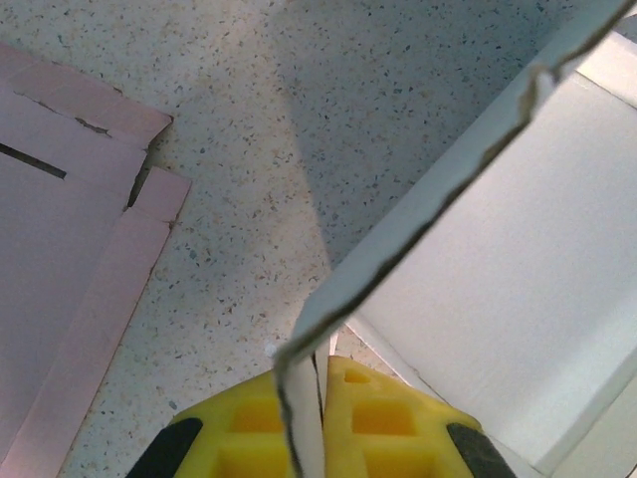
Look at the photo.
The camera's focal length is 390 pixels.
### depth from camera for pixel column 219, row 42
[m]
Pixel column 219, row 42 lies at roughly 0.242 metres from the camera.

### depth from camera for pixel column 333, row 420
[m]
Pixel column 333, row 420 lies at roughly 0.064 metres from the camera.

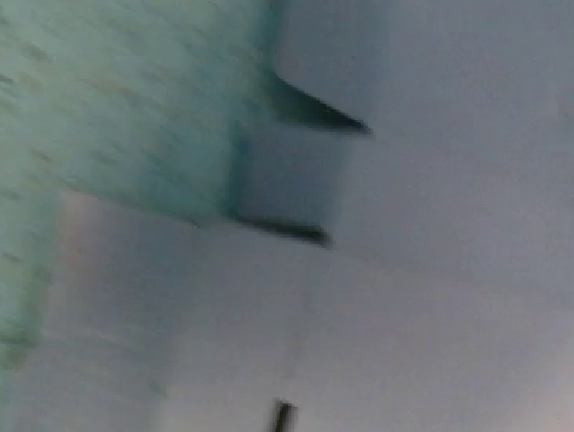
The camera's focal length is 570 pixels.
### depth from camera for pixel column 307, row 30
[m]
Pixel column 307, row 30 lies at roughly 0.166 metres from the camera.

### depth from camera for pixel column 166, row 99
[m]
Pixel column 166, row 99 lies at roughly 0.153 metres from the camera.

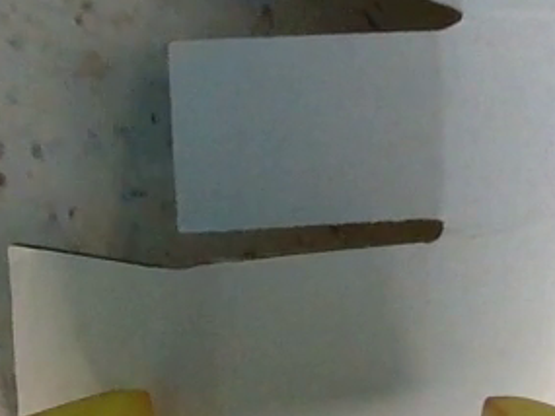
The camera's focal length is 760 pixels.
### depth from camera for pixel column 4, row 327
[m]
Pixel column 4, row 327 lies at roughly 0.109 metres from the camera.

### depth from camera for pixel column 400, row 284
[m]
Pixel column 400, row 284 lies at roughly 0.102 metres from the camera.

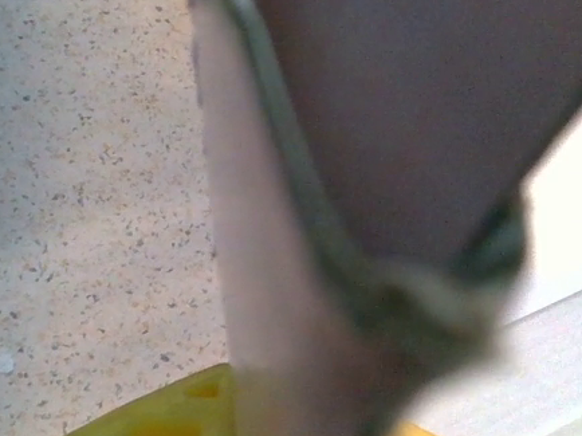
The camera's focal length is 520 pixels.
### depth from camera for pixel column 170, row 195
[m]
Pixel column 170, row 195 lies at roughly 0.281 metres from the camera.

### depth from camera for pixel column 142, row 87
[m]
Pixel column 142, row 87 lies at roughly 0.288 metres from the camera.

